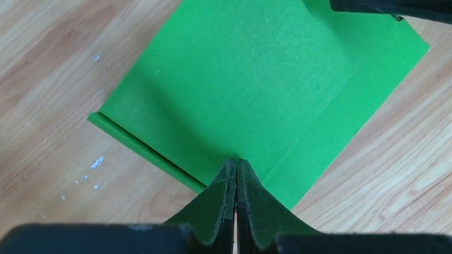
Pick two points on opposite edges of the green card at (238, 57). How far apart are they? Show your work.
Real span: about 10.1 cm
Opposite edges: (178, 8), (346, 145)
Span in pixels = sqrt((346 - 178)^2 + (145 - 8)^2) = 217 px
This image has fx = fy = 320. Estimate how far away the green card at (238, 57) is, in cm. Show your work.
Distance = focal length * real span / span in pixels = 320 * 10.1 / 217 = 14.9 cm
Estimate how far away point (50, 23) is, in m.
0.151
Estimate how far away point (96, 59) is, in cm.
15.7
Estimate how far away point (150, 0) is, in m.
0.155
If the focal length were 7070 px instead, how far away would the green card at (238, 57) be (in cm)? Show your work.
Distance = focal length * real span / span in pixels = 7070 * 10.1 / 217 = 329.1 cm
